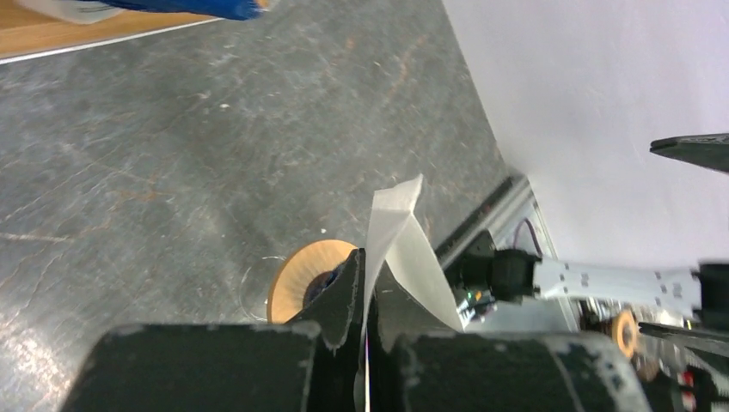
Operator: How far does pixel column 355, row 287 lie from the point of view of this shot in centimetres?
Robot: The camera is 9.9 centimeters from pixel column 355, row 287.
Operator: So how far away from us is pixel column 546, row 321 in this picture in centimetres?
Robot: Somewhere near 87.4 centimeters.
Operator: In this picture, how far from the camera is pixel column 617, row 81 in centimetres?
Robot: 63.1 centimeters or so.
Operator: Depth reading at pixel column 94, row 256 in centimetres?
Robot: 35.9 centimeters, roughly.
